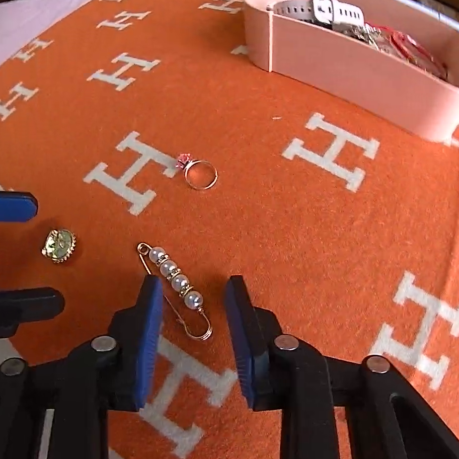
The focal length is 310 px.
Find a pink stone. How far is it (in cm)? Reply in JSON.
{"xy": [199, 171], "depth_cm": 16.4}
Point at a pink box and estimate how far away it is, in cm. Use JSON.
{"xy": [367, 79], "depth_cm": 15.3}
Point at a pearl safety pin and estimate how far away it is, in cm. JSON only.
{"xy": [180, 287], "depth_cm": 12.9}
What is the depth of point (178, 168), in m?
0.167
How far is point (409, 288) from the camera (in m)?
0.113
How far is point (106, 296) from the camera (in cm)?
13.6
